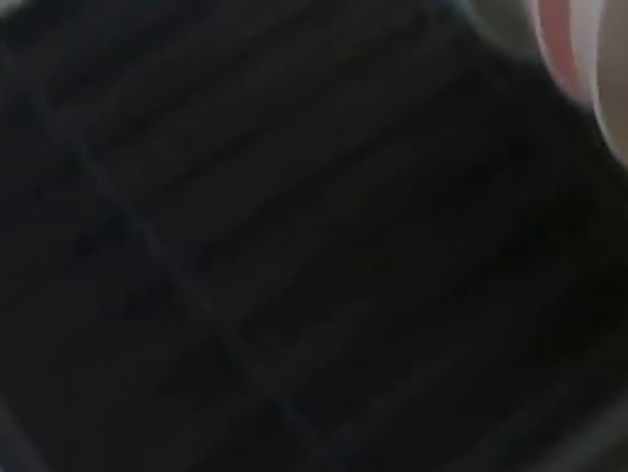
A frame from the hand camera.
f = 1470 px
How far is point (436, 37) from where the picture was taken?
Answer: roughly 21.1 inches
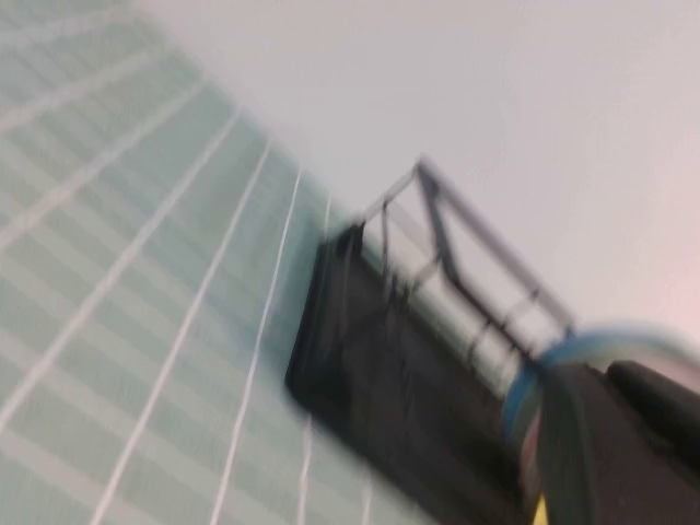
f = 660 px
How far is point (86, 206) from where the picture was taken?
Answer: roughly 15.5 inches
